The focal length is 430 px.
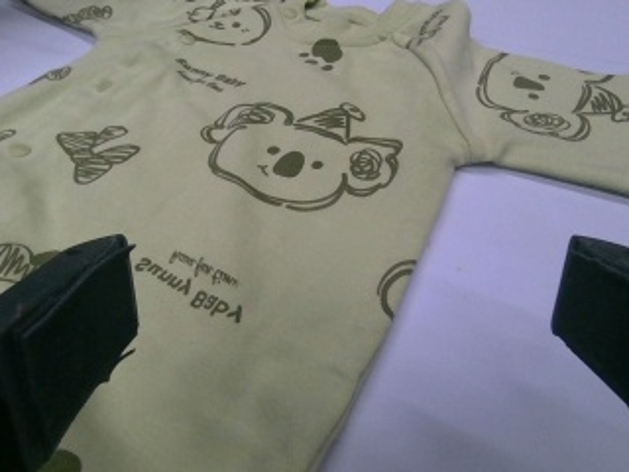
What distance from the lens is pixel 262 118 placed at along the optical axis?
210 millimetres

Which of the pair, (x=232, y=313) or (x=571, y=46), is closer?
(x=232, y=313)

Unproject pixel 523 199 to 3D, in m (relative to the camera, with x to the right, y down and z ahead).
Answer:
(0.083, -0.015, 0.171)

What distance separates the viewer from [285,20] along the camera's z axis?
10.91 inches

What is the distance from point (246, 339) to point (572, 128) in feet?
0.570

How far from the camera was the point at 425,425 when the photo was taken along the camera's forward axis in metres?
0.116

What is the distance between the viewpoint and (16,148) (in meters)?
0.196

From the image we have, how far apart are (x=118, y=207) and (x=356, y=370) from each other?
117 millimetres

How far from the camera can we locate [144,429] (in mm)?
114

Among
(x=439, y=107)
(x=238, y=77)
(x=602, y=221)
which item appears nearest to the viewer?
(x=602, y=221)

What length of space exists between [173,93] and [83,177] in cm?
7.3

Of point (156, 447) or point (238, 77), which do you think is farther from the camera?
point (238, 77)

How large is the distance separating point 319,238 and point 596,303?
0.093 metres

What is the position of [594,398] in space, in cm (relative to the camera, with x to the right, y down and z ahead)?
(7.8, 4.5, 11.9)

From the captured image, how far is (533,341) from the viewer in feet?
0.430

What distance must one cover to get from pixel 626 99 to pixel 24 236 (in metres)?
0.276

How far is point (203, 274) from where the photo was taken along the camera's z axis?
0.487 ft

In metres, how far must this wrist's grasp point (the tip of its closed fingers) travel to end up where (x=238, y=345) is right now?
0.043

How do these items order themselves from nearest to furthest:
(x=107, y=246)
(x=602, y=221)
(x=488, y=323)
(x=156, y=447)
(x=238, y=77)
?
(x=107, y=246), (x=156, y=447), (x=488, y=323), (x=602, y=221), (x=238, y=77)

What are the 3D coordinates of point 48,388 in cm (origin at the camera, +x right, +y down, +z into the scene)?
(-3.9, 2.2, 6.1)

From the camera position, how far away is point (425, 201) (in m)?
0.165

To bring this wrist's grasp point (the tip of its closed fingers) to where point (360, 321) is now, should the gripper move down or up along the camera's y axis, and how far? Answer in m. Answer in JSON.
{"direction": "down", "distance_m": 0.020}

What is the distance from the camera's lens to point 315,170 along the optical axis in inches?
7.22

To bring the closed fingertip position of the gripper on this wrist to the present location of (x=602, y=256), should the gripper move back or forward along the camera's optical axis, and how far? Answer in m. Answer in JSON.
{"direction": "back", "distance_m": 0.033}

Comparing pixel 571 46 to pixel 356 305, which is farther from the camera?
pixel 571 46

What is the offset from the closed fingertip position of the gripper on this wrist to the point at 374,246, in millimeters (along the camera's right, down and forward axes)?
(14, -3, 40)

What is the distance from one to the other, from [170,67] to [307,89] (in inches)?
3.30
